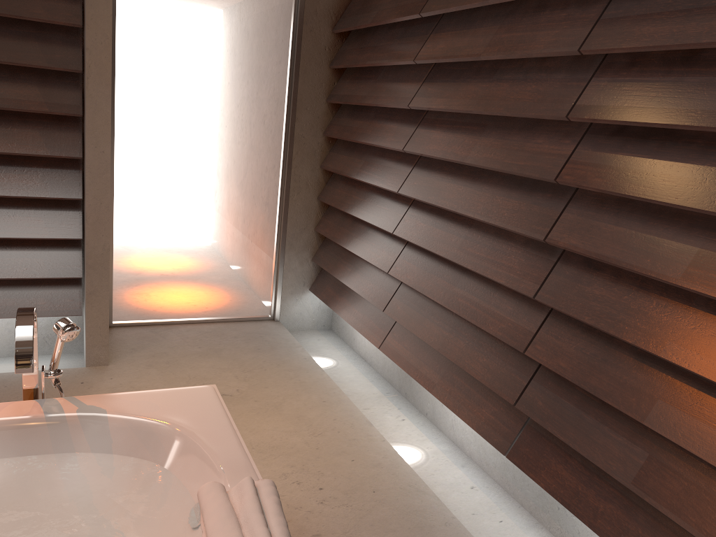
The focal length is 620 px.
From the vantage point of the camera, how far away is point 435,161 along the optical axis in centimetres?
268

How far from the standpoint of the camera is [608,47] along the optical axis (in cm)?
171

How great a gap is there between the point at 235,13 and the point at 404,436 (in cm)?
232

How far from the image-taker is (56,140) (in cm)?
280

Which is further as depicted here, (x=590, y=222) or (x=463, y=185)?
(x=463, y=185)

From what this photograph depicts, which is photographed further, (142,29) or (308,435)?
(142,29)

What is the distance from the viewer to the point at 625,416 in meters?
1.76

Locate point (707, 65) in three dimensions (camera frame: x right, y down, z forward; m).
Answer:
(0.87, -0.50, 1.54)

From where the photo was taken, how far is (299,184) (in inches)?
143

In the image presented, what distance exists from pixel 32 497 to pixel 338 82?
9.13 feet

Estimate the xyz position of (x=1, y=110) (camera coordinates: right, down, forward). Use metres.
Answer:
(-1.57, -0.70, 2.73)

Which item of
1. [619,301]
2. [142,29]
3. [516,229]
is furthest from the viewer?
[142,29]

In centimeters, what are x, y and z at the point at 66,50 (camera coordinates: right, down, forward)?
(-128, -96, 273)

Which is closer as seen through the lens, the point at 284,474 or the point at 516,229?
the point at 516,229

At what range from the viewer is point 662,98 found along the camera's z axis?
160cm

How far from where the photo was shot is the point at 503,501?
2.33 meters

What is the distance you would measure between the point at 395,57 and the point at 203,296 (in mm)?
1739

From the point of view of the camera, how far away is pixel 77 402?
1563mm

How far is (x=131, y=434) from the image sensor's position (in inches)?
59.7

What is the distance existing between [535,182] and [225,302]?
2.15 metres

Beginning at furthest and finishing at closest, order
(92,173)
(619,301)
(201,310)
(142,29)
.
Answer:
(201,310) > (142,29) > (92,173) > (619,301)

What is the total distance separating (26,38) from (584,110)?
232 centimetres

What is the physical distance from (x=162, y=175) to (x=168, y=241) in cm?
37
